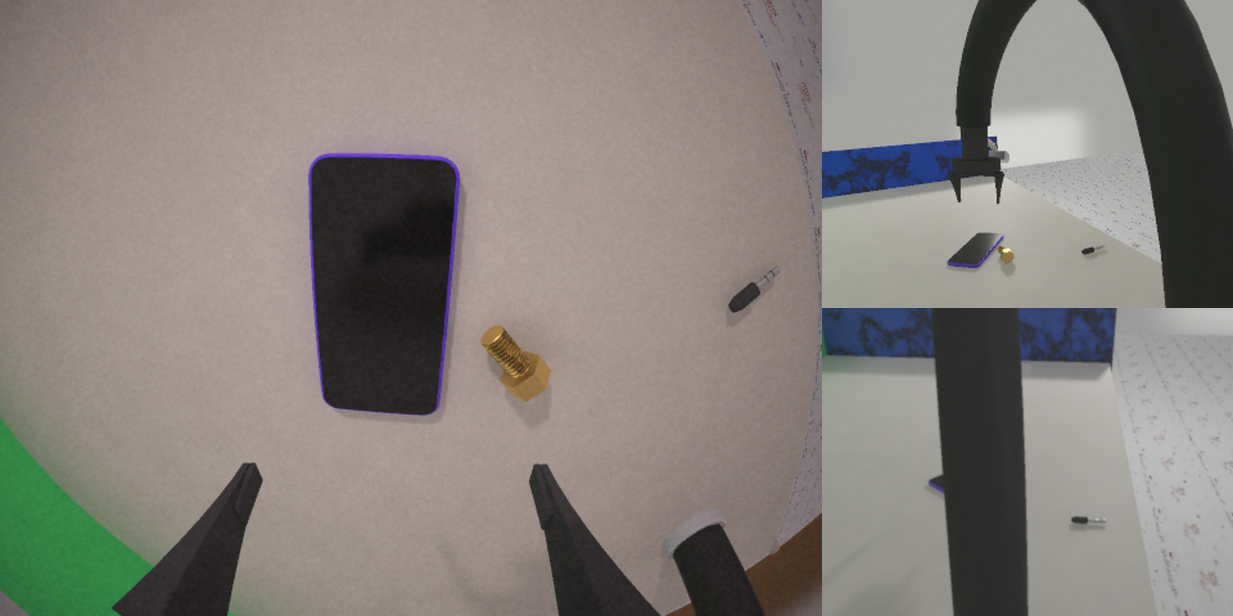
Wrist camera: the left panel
In the wrist camera image, the vertical offset of the plug from the gripper's pointing line is 24 millimetres up.
Measured left/right from the fingertips, the plug sits 244 millimetres right.
For alignment with the bolt, the direction of travel is right.
